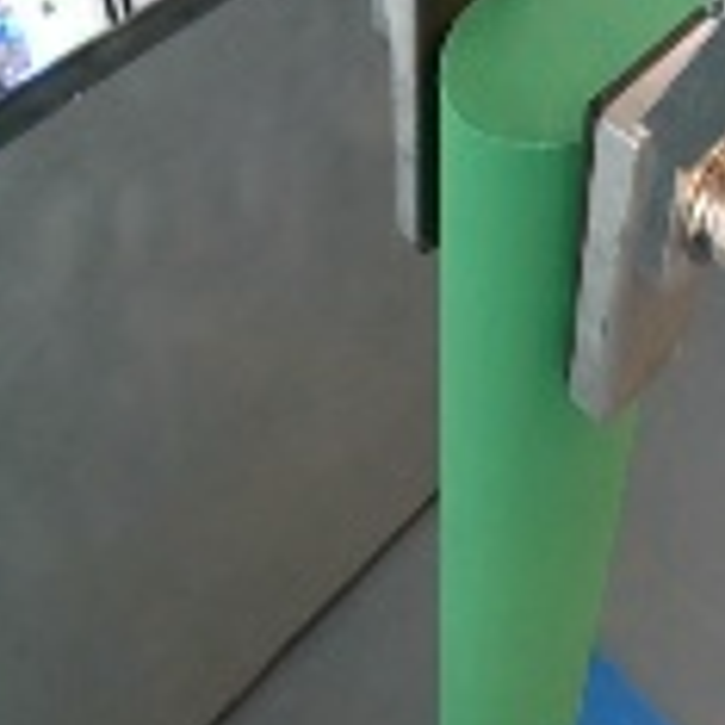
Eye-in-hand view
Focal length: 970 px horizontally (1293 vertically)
Between the point at (102, 331) and the point at (579, 219), which is nearer the lens?
point at (579, 219)
Which is closer: the point at (52, 529), the point at (77, 3)?
point at (52, 529)
depth check: the point at (622, 312) vs the point at (653, 474), which is farther
point at (653, 474)
